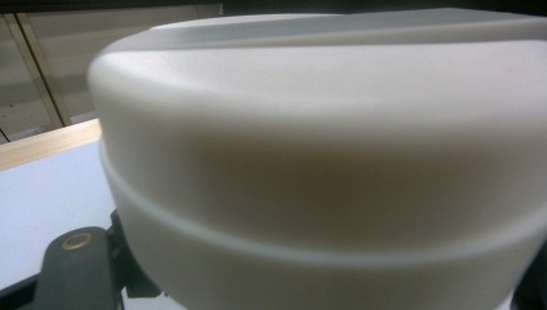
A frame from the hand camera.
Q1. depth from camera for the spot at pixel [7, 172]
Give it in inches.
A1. 9.2in.

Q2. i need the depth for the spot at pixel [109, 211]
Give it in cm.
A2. 20.3cm.

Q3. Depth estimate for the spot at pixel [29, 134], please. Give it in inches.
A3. 44.6in.

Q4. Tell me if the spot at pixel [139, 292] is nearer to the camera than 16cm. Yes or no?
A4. Yes.

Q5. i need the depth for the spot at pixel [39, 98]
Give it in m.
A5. 1.113m.

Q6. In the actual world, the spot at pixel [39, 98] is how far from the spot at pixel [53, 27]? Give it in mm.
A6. 283mm.

